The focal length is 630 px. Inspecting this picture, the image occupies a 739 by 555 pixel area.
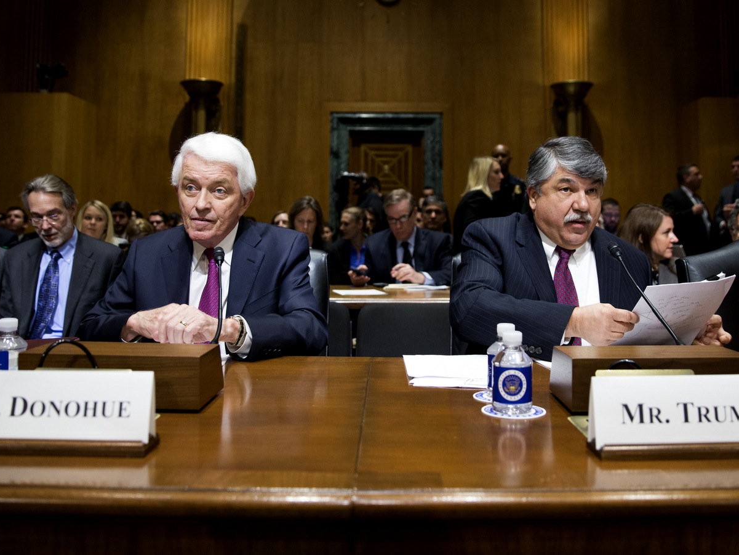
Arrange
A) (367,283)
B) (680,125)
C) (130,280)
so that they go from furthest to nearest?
(680,125) → (367,283) → (130,280)

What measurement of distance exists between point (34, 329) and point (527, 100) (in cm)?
617

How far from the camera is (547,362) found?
1.51 meters

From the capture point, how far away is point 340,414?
3.37ft

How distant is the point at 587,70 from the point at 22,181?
6.26 metres

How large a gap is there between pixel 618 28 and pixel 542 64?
3.25ft

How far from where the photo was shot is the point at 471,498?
0.68 meters

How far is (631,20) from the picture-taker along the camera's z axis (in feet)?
23.8

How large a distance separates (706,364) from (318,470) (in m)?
0.67

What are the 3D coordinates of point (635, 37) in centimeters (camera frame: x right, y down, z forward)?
(310, -279, 727)

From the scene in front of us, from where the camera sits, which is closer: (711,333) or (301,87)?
(711,333)

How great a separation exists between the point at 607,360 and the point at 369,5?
7.11m

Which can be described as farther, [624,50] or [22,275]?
[624,50]

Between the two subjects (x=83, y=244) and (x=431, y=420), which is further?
(x=83, y=244)

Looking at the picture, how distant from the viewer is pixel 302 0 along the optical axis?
24.0ft

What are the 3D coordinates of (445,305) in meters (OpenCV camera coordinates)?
(0.39, 0.15, 3.22)

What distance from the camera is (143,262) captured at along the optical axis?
5.91 ft

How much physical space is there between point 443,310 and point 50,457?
2.61 metres

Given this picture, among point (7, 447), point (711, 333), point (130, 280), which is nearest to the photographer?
point (7, 447)

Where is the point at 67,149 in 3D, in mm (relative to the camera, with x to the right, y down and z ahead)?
(-3193, -1356, 6759)

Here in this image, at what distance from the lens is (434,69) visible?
7.31 m

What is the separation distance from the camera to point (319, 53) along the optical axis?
7341 millimetres

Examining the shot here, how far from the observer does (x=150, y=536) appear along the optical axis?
73cm
